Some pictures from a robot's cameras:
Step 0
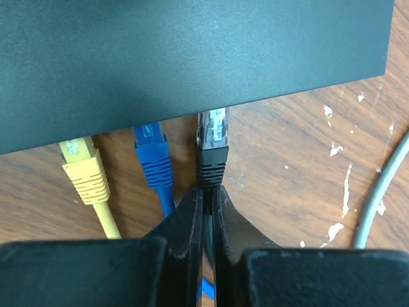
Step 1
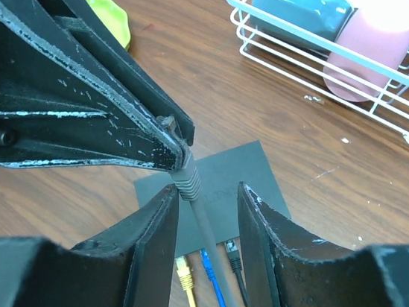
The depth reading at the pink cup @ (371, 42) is 29 cm.
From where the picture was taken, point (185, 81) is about 42 cm away.
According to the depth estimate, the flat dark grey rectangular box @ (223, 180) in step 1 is 34 cm from the camera.
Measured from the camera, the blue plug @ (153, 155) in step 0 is 12 cm away.
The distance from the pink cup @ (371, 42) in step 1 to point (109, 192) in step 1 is 34 cm.
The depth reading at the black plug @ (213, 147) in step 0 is 12 cm.
